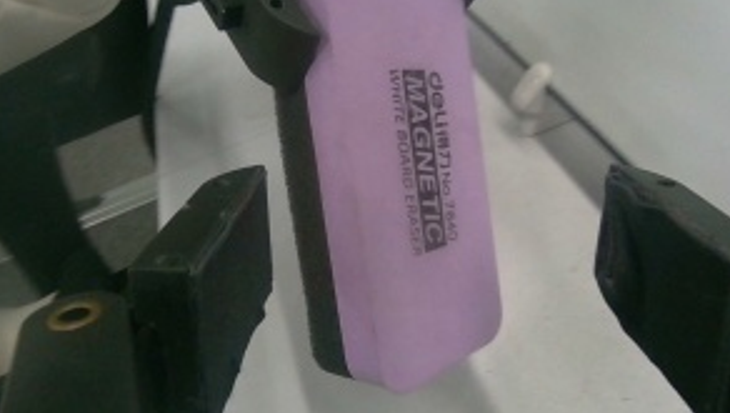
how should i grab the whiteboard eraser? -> grip it firmly by its two opposite sides, without squashing the soft felt.
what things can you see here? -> a purple whiteboard eraser, black gripper parts, a pale surface and a small white object
The eraser at (396,183) and the point at (378,221): distance? Give it in cm. Tell me briefly. -> It comes to 1.1 cm.
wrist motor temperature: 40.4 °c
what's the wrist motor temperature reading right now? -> 40.4 °c
Which is farther from the spot the photo was taken from, the point at (378,221) or the point at (558,98)? Tell me briefly. -> That would be the point at (558,98).
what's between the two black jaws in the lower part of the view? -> the purple whiteboard eraser
Can you tell how far the eraser at (396,183) is from the camera? Give it in cm. Tell me briefly. -> I'd say 14.1 cm.
